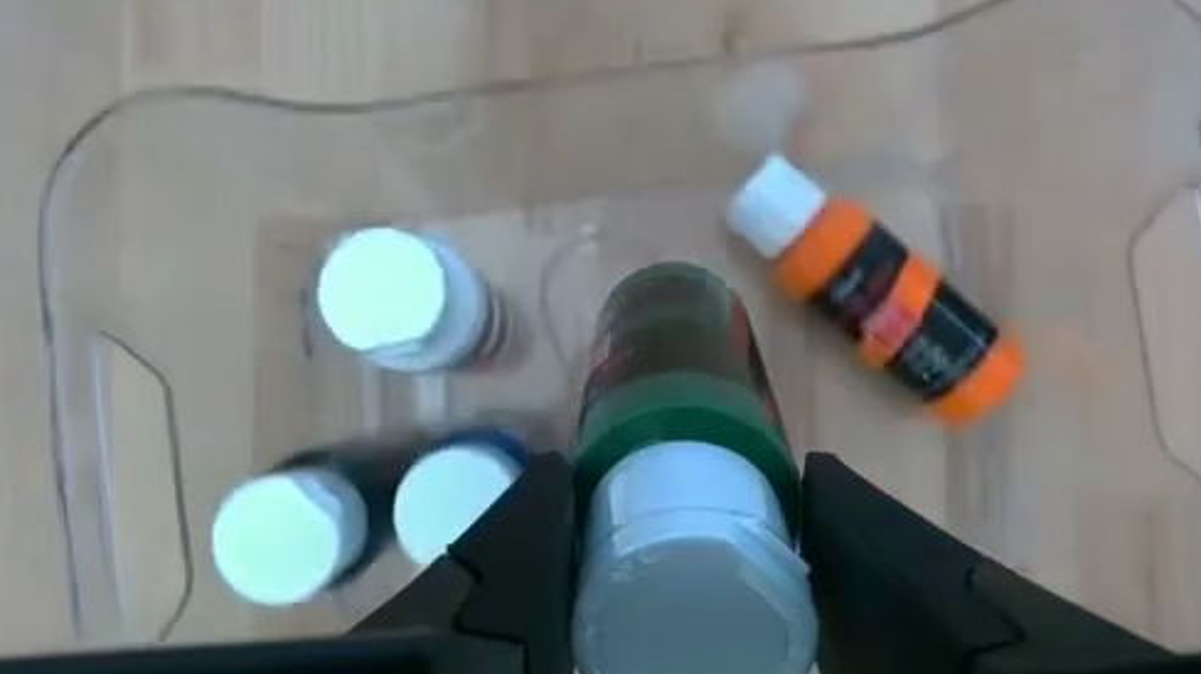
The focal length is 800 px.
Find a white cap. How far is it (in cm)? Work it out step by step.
Location: (781, 200)
Opposite edges: (747, 239), (800, 175)
Size in pixels = sqrt((800 - 747)**2 + (239 - 175)**2) = 83 px
Real size ~ 2.5 cm
Distance = focal length * real size / size in pixels = 800 * 2.5 / 83 = 24.1 cm
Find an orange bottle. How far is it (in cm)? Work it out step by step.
Location: (845, 266)
Opposite edges: (748, 180), (1000, 400)
Size in pixels = sqrt((1000 - 748)**2 + (400 - 180)**2) = 335 px
Real size ~ 9.8 cm
Distance = focal length * real size / size in pixels = 800 * 9.8 / 335 = 23.4 cm
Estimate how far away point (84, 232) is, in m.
0.265
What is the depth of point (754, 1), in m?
0.272
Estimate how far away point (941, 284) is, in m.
0.237
